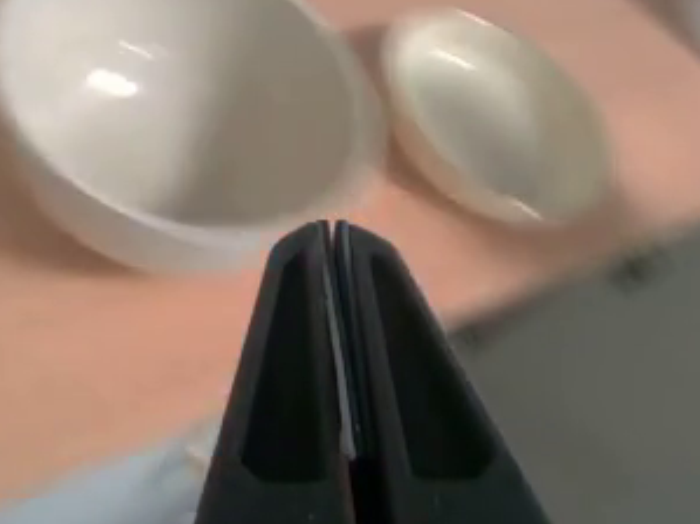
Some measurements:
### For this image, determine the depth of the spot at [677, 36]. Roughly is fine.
25 inches

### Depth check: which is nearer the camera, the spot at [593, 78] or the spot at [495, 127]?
The spot at [495, 127]

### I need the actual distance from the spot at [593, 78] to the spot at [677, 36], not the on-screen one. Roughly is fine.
6 inches

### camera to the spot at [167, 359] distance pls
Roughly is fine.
11 inches

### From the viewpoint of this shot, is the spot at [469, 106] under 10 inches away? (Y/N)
N

